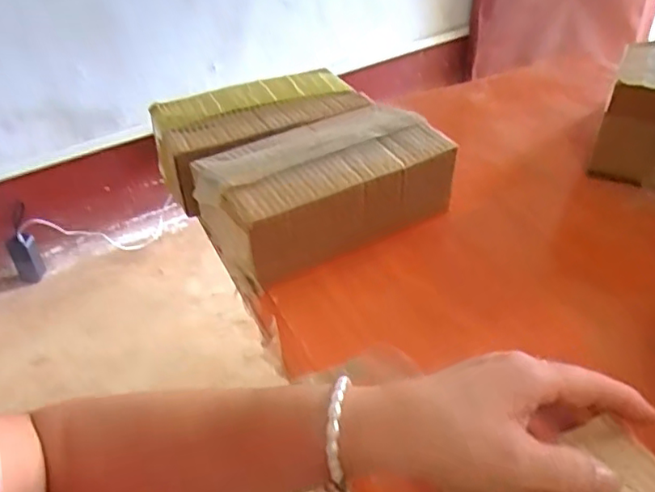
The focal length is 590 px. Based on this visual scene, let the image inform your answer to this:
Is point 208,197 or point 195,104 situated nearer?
point 208,197

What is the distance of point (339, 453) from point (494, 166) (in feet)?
1.344

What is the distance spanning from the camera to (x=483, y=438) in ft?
0.859

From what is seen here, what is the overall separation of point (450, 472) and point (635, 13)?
2346mm

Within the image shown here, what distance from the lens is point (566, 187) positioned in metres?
0.578

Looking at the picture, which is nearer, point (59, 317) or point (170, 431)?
point (170, 431)

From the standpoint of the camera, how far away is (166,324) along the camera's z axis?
1542 mm

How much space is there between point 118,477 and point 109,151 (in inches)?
54.63

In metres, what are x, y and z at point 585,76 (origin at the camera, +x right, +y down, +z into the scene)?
(0.339, -0.223, 0.773)

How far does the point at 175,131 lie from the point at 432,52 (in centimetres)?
168.5

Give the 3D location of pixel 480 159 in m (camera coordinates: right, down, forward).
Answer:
(0.157, -0.088, 0.603)

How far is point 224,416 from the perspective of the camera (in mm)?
302

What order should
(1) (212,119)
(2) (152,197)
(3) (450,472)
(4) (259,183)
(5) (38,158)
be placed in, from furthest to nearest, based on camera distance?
(2) (152,197)
(5) (38,158)
(1) (212,119)
(4) (259,183)
(3) (450,472)

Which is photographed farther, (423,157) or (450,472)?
(423,157)

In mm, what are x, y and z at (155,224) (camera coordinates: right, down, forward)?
(-523, -65, 1790)

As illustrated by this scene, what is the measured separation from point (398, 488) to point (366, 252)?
0.726 ft

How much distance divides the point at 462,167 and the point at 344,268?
0.559 ft

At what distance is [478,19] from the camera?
6.452ft

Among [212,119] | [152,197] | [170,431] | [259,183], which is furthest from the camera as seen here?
[152,197]

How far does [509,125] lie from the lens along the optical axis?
69.3cm

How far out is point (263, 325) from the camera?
1.569ft

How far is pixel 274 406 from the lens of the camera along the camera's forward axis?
0.971 ft

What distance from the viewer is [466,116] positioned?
2.261 feet
